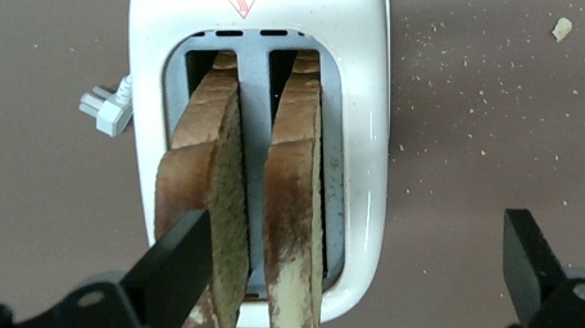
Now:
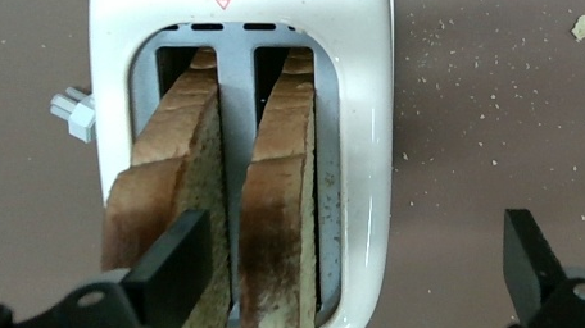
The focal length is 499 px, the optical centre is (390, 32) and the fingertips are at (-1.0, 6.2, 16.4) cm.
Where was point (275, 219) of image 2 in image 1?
[292, 189]
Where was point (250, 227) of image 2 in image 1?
[272, 194]
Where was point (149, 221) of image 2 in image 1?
[190, 191]
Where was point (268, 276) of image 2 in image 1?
[287, 234]
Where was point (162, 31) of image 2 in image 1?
[190, 37]
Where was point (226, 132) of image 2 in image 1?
[245, 123]
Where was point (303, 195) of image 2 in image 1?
[313, 171]
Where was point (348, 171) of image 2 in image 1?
[349, 155]
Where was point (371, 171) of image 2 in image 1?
[369, 155]
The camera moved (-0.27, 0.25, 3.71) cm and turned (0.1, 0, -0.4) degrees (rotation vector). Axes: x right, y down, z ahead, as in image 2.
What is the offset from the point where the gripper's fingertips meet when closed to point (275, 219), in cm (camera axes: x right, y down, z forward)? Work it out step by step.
In image 1: (292, 189)
Lens distortion: small
Corrected for the turn = (292, 189) rotated by (-0.1, 0, 0.4) degrees = (291, 189)
Disparity in y = 189 − 219 = -30 px
Pixels from centre = 189 − 32 = 157 px
Depth = (focal length × move down − pixels from centre × move ahead) / disparity = (499 × 0.25 − 157 × 3.71) / (-30) = (124.75 − 582.47) / (-30) = -457.72 / (-30) = 15.3 cm
Right of the camera = (x − centre x) × depth / focal length = (275 − 390) × 15.3 / 499 = -3.5 cm
Down from the camera = (y − centre y) × depth / focal length = (219 − 32) × 15.3 / 499 = 5.7 cm
Offset = (right, down, depth) − fingertips = (-3.5, 5.7, 15.3) − (-1.0, 6.2, 16.4) = (-2.5, -0.5, -1.1) cm
If I closed now, would that point be between the fingertips? maybe
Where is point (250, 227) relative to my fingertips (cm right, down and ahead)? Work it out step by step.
In image 1: (272, 194)
Lens distortion: small
Corrected for the turn = (272, 194) rotated by (-0.1, 0, 0.4) degrees = (271, 194)
Disparity in y = 194 − 227 = -33 px
Pixels from centre = 194 − 32 = 162 px
Depth = (focal length × move down − pixels from centre × move ahead) / disparity = (499 × 0.25 − 162 × 3.71) / (-33) = (124.75 − 601.02) / (-33) = -476.27 / (-33) = 14.4 cm
Right of the camera = (x − centre x) × depth / focal length = (250 − 390) × 14.4 / 499 = -4.0 cm
Down from the camera = (y − centre y) × depth / focal length = (227 − 32) × 14.4 / 499 = 5.6 cm
Offset = (right, down, depth) − fingertips = (-4.0, 5.6, 14.4) − (-1.0, 6.2, 16.4) = (-3.0, -0.6, -2.0) cm
If I closed now, would that point be between the fingertips? maybe
